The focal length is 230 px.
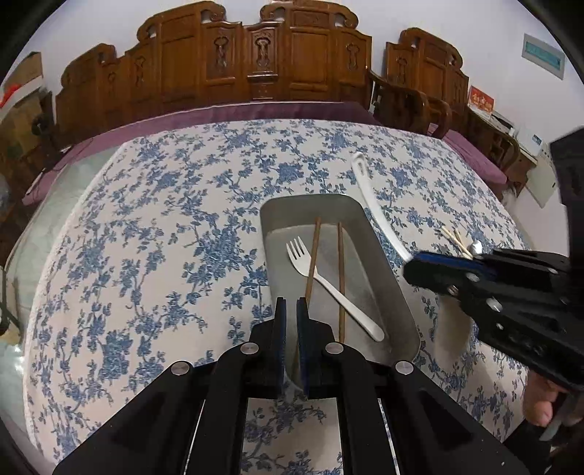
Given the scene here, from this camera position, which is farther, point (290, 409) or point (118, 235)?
point (118, 235)

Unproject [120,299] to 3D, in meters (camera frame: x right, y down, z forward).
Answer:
(-0.219, 0.064, 0.220)

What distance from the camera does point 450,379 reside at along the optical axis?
7.14 inches

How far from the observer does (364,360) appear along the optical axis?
0.235ft

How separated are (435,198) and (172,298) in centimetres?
48.1

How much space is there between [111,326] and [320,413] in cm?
25.6

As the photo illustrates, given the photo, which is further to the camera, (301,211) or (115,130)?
(115,130)

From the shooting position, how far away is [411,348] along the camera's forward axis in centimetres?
17.6

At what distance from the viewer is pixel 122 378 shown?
6.42 inches

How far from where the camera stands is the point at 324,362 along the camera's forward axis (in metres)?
0.08

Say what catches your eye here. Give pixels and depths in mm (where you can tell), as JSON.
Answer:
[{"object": "pale wall", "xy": [456, 22]}, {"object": "blue-flowered cloth", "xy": [164, 219], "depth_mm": 302}]

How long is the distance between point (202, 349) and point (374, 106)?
1230mm

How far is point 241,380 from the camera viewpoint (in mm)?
65

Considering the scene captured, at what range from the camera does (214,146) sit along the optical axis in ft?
1.45

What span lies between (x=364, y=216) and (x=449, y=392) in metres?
0.24

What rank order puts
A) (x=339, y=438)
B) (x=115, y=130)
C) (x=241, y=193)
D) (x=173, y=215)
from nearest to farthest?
(x=339, y=438)
(x=173, y=215)
(x=241, y=193)
(x=115, y=130)

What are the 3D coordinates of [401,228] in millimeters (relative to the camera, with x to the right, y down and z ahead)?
(170, -30, 318)

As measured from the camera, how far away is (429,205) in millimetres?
361
